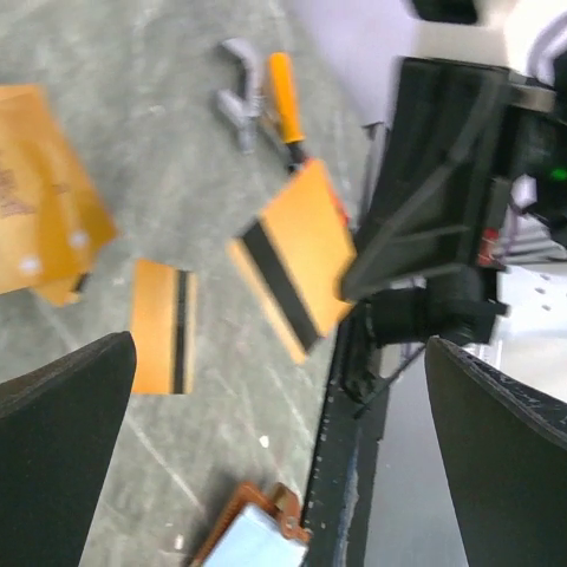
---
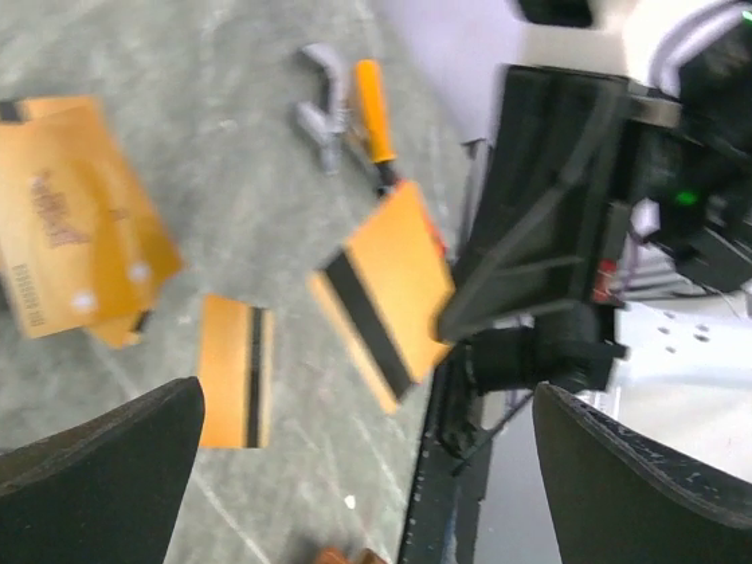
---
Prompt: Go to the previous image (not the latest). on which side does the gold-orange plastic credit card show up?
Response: left

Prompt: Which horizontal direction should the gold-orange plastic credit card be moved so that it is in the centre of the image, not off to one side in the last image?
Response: right

